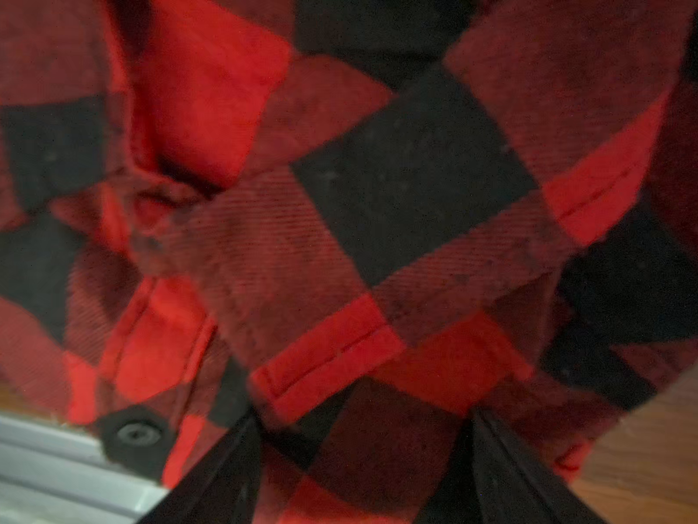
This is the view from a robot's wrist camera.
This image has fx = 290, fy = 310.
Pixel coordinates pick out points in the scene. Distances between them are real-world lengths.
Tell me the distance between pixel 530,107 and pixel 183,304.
about 9.6 cm
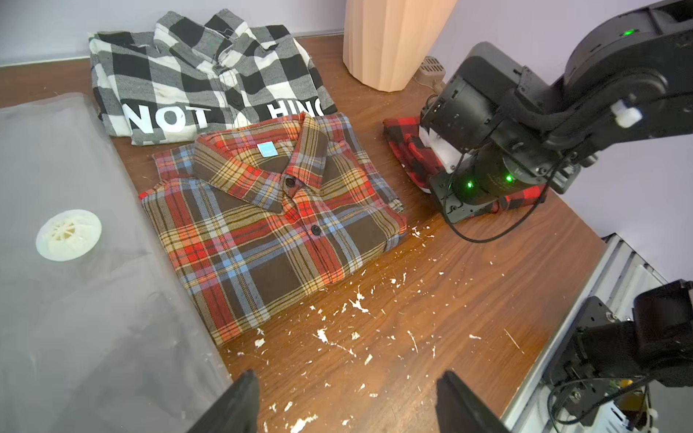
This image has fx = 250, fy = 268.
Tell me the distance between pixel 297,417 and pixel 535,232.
about 47.7 cm
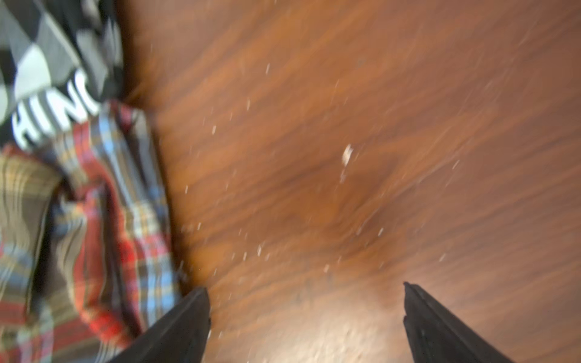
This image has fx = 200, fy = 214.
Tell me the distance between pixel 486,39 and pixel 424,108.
about 6.3 cm
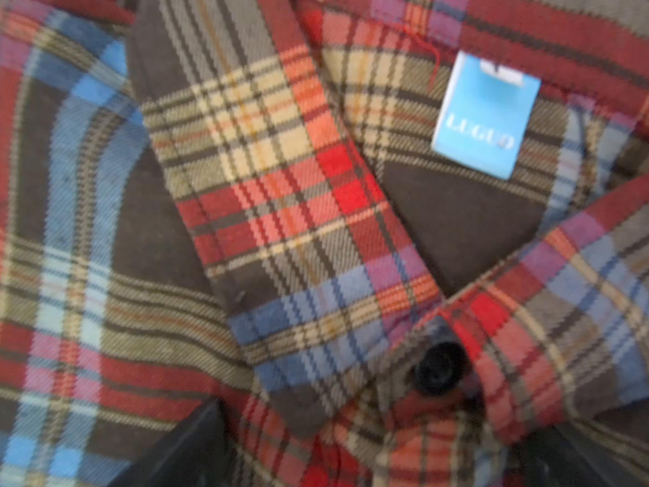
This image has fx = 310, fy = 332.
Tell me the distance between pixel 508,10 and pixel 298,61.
about 5.3 cm
